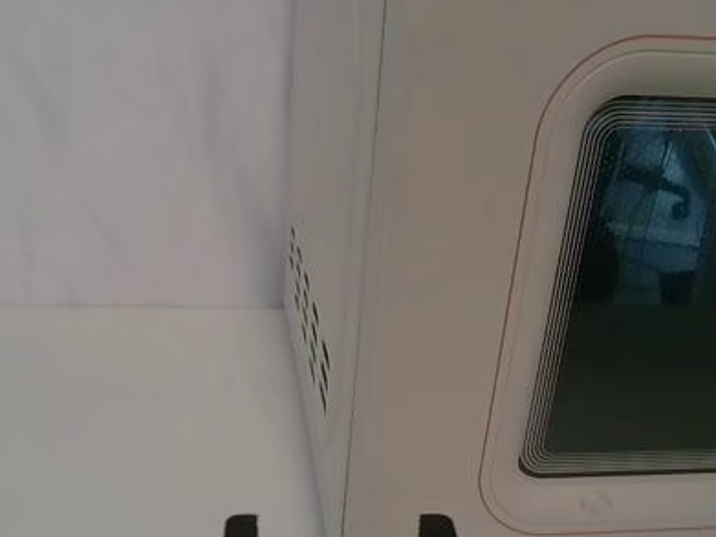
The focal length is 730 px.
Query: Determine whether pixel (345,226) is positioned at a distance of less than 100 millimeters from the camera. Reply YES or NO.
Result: NO
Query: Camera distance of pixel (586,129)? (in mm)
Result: 196 millimeters
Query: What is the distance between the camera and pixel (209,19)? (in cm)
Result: 46.2 centimeters
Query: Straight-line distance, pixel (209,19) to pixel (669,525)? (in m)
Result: 0.380 meters
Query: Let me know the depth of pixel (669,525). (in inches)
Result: 10.2 inches
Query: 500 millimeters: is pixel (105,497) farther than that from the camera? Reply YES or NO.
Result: NO
